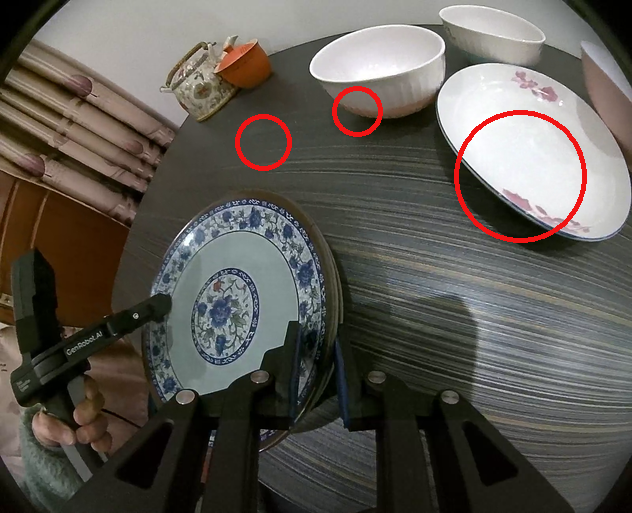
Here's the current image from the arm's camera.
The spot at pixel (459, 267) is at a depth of 13 cm.
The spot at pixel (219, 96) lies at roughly 35 cm from the camera.
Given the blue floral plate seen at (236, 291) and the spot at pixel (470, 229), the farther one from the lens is the blue floral plate seen at (236, 291).
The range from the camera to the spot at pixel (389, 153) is 18 cm.
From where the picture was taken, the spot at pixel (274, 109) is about 27 cm away.
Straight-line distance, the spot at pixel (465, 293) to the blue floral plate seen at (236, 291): 15 cm.
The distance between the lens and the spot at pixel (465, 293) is 13 cm.
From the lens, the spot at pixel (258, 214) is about 16 cm away.
